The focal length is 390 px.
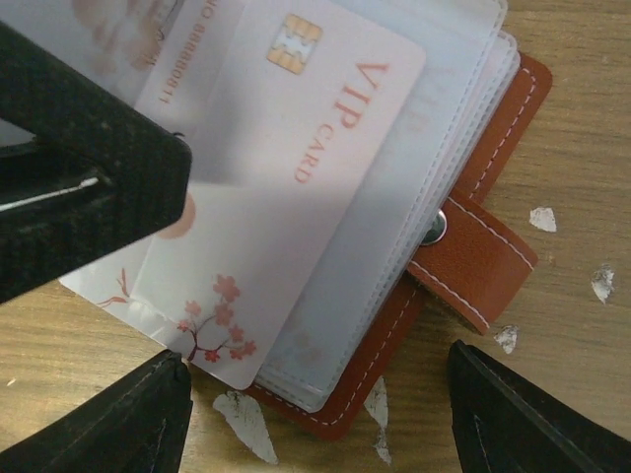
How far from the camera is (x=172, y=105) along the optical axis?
3.42 inches

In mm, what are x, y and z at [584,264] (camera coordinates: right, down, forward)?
(66, 7, 95)

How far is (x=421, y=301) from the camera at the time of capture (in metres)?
0.09

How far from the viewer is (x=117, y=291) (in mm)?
89

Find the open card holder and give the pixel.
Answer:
[385, 359]

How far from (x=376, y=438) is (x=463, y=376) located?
0.03 meters

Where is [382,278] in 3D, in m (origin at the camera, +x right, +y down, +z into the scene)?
(0.014, 0.009, 0.085)

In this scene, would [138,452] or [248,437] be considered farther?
[248,437]

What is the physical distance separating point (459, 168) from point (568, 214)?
1.36 inches

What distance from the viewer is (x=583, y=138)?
9.4 cm

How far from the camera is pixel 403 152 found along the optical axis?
83mm

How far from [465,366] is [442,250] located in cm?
2.7

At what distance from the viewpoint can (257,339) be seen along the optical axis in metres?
0.09

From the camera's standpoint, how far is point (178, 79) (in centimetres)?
8.7

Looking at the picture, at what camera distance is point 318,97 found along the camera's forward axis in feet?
0.28

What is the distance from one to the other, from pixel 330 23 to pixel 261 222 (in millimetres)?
46
